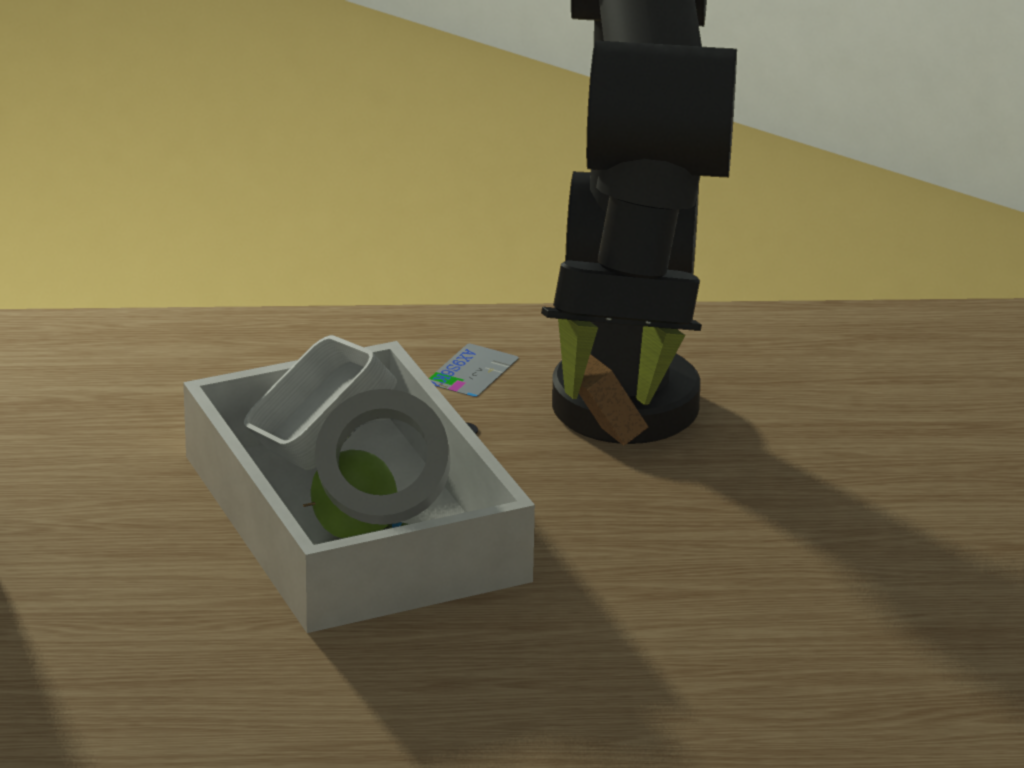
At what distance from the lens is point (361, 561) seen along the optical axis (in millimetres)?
2630

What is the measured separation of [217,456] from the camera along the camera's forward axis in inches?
109.67

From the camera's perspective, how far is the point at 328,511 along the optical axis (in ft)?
8.925

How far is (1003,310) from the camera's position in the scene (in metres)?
3.144

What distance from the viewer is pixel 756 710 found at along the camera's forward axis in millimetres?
2558

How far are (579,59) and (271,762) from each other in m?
3.305

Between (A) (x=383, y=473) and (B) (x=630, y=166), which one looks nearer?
(B) (x=630, y=166)

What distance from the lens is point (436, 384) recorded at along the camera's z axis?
2997mm

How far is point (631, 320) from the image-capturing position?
2584mm

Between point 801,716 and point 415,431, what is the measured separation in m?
0.501

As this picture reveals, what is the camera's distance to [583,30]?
563.6 cm

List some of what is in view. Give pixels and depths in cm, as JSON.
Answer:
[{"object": "card", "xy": [472, 370], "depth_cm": 302.1}, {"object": "box", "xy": [610, 403], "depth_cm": 257.9}]

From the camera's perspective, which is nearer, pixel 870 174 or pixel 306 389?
pixel 306 389

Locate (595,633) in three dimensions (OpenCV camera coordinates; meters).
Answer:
(0.068, 0.202, 2.648)

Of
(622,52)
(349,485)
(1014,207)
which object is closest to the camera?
(622,52)

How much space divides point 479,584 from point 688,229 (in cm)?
37.2

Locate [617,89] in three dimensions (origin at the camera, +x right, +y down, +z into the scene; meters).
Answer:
(0.081, -0.225, 2.500)

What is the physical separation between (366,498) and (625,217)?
0.335 meters
